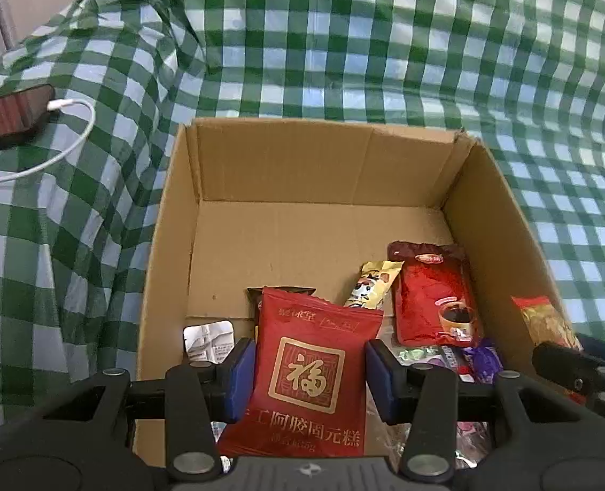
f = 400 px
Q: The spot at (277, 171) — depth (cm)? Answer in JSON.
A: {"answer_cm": 37.8}
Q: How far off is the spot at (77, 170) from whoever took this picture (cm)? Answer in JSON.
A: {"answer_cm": 29.6}
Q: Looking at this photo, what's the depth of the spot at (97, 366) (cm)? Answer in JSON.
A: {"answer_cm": 29.8}
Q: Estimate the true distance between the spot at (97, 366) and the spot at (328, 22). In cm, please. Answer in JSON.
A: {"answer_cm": 51.6}
